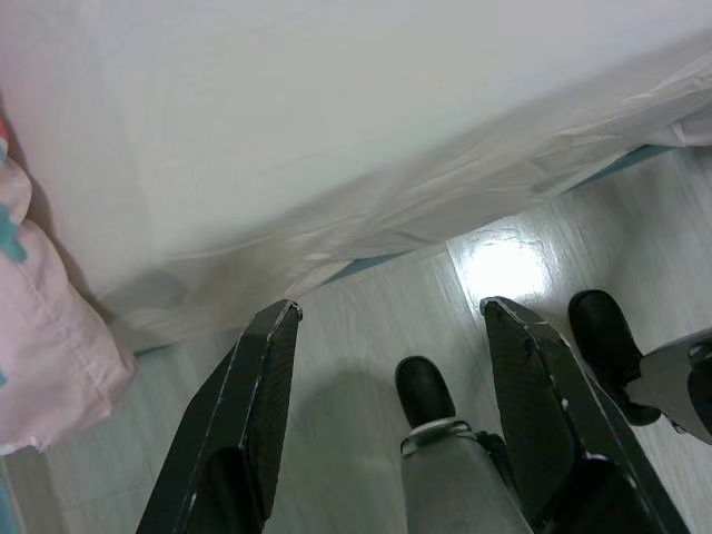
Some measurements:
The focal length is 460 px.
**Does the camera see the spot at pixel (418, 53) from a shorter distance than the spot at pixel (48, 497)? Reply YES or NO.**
YES

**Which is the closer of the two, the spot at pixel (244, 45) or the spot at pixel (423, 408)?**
the spot at pixel (244, 45)

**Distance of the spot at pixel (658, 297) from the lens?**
around 63.1 centimetres

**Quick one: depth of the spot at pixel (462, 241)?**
around 66.2 centimetres

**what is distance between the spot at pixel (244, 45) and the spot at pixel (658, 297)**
around 64.4 centimetres

